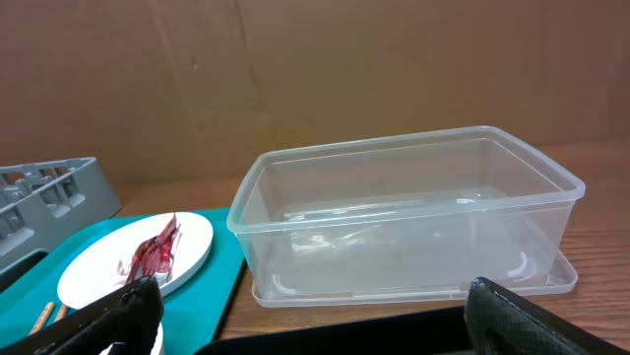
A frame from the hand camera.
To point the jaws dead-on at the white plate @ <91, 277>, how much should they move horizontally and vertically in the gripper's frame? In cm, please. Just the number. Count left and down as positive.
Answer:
(27.5, 20.5)
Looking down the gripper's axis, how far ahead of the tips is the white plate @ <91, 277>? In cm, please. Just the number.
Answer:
23.0
